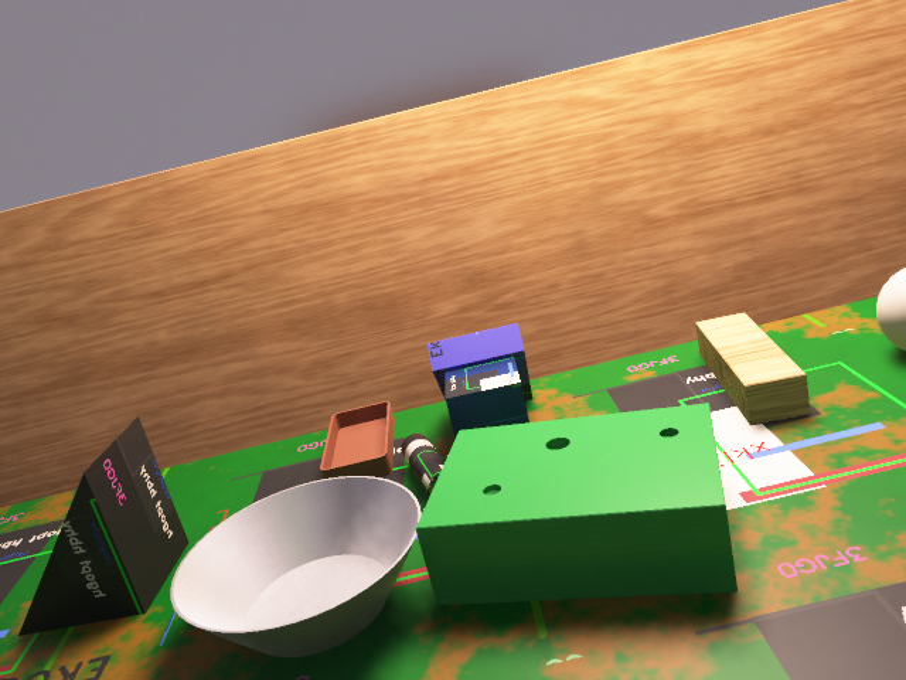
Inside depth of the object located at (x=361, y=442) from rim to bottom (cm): 1.3
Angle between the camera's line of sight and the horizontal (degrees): 19
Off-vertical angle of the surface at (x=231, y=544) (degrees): 35
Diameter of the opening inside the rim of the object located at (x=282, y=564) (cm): 13.1
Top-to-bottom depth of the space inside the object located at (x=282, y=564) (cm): 3.7
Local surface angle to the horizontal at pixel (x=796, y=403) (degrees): 90
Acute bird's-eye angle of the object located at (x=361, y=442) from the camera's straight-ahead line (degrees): 2
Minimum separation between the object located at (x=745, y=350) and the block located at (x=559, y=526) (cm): 6.0
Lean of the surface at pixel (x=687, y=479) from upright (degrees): 90
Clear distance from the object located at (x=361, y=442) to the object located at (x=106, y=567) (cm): 9.7
